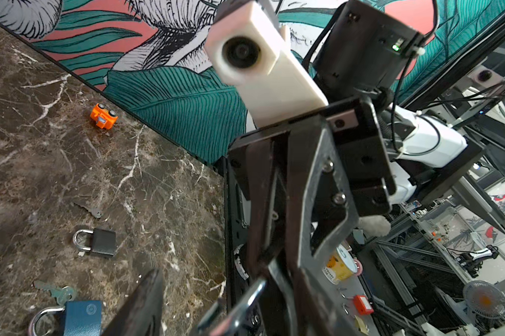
Input: When the gripper slides sideways to push the blue padlock at pixel (82, 323), which side of the gripper leads, right or left, from the camera's view?
Output: left
Input: Which border of the frame, right or left, lies nearest the black padlock at pixel (102, 242)?
Output: left
Input: Should a rope on the black padlock at pixel (102, 242) be pulled leftwards to centre it in the frame?
Output: no
Input: For the slowest grab of the blue padlock at pixel (82, 323), should the gripper parked at the right or left edge of the picture be used?
Output: right
